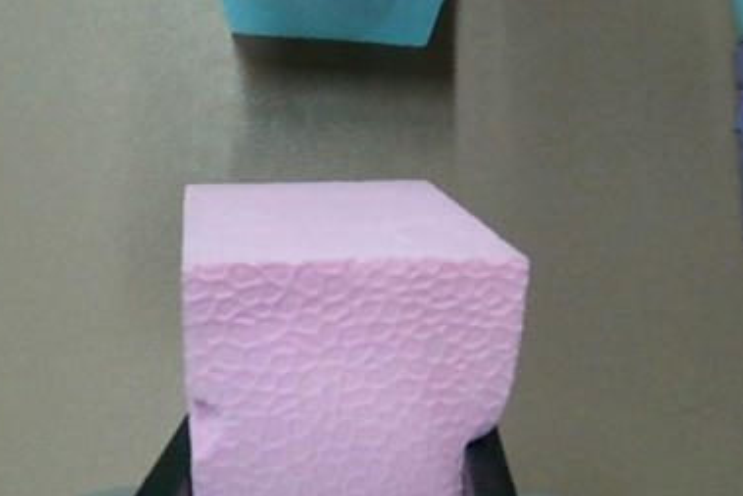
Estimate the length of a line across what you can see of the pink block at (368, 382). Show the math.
Real span ~ 5.7 cm
Edge pixels: (186, 386), (512, 379)
Span in pixels = sqrt((512 - 186)**2 + (386 - 379)**2) = 326 px
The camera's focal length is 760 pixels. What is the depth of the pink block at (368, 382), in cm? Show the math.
Depth = focal length * real span / span in pixels = 760 * 5.7 / 326 = 13.3 cm
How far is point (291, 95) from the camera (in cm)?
22.4
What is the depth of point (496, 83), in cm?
22.9
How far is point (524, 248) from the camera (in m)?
0.222
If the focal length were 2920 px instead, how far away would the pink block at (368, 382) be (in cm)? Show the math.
Depth = focal length * real span / span in pixels = 2920 * 5.7 / 326 = 51.1 cm
